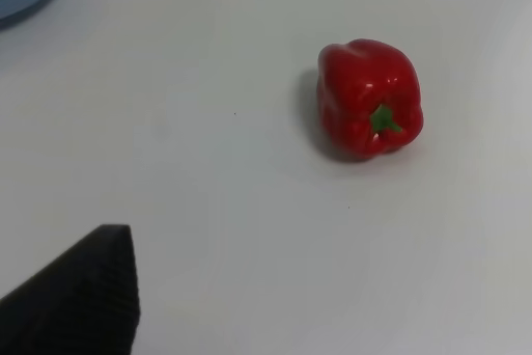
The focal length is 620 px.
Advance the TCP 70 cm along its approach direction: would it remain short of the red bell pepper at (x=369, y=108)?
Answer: no
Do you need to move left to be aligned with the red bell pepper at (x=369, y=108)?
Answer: no
